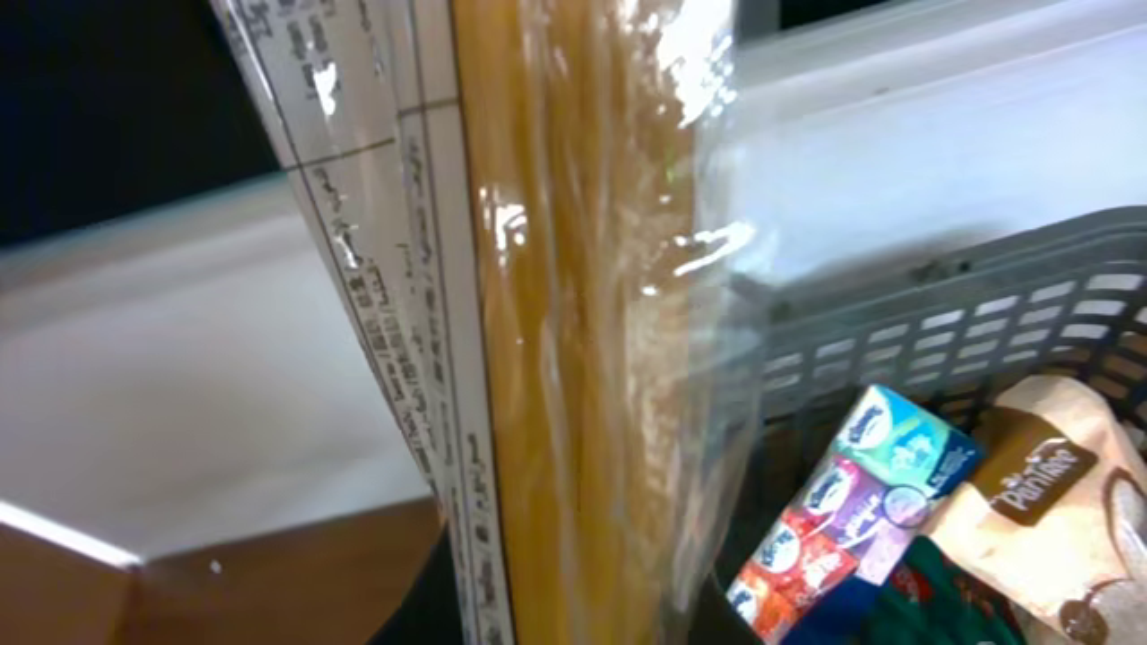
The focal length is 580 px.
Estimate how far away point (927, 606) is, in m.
0.408
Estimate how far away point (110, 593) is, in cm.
64.6
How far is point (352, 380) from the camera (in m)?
0.487
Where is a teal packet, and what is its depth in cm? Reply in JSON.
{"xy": [909, 448], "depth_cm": 38.3}
